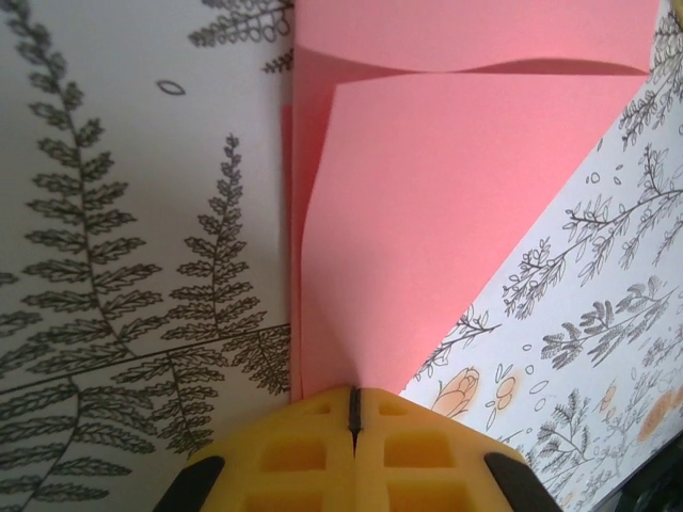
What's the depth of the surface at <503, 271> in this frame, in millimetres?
110 millimetres.
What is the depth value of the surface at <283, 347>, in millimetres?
79 millimetres.
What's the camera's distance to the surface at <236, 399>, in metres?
0.077 metres.
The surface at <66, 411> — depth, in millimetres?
60 millimetres.
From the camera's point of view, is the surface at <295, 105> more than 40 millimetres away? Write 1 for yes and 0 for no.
1
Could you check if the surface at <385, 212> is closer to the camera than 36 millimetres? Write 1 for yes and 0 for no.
0
